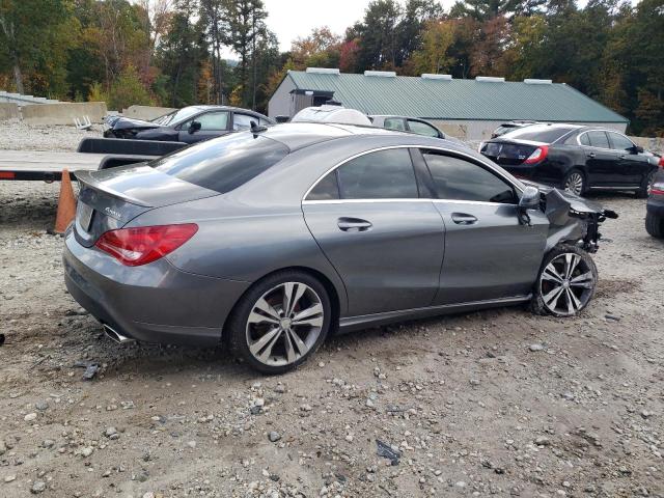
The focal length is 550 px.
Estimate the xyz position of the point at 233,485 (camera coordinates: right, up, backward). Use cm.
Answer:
(-47, -114, -268)

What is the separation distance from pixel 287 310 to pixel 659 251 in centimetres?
671

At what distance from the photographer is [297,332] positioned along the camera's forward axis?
146 inches

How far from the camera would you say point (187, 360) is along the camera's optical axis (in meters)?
3.79

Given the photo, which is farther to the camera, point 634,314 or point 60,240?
point 60,240

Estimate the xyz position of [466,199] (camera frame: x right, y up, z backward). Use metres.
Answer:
(1.06, 0.39, -4.37)

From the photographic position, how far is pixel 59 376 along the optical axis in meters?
3.49

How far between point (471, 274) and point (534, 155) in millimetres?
6825

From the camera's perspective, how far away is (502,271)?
4566mm

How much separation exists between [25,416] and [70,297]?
6.00ft

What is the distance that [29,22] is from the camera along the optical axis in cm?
4441

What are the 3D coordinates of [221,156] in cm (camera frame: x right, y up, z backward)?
(-79, 67, -398)

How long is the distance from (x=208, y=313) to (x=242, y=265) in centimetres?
35

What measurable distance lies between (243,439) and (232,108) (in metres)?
10.5

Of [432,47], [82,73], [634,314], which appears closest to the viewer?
[634,314]

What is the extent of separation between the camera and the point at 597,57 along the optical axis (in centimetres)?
5853

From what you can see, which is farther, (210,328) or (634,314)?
(634,314)

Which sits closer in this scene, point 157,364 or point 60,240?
point 157,364

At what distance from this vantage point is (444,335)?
14.8 feet

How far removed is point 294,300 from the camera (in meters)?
3.54

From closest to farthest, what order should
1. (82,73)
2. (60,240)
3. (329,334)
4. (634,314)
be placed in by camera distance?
(329,334)
(634,314)
(60,240)
(82,73)

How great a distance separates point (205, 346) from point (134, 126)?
10.2 meters

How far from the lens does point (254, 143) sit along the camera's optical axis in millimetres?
4059
